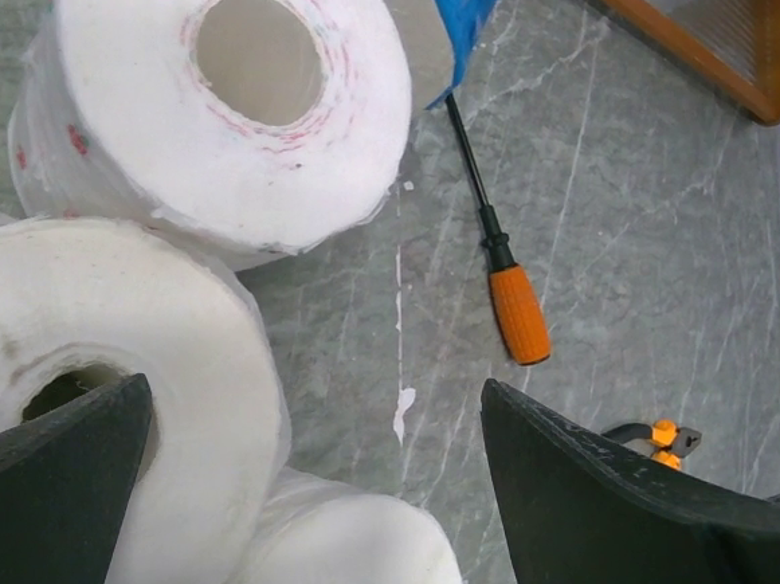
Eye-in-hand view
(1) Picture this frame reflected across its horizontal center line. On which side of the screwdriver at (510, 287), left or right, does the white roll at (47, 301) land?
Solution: left
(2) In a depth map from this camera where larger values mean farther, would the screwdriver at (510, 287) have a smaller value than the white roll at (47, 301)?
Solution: no
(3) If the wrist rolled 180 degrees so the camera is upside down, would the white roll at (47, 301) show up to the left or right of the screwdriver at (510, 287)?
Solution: right
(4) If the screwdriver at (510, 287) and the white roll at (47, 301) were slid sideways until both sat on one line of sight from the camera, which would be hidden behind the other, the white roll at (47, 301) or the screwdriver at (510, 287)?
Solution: the screwdriver
